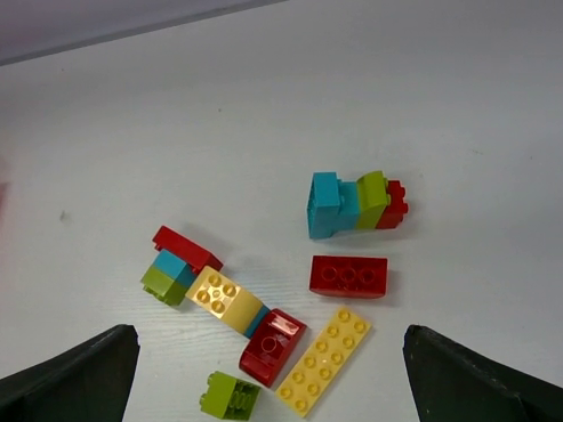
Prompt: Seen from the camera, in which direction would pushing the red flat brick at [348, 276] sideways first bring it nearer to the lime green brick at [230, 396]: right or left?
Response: left

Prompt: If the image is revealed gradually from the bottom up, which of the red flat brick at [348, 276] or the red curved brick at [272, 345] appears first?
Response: the red curved brick

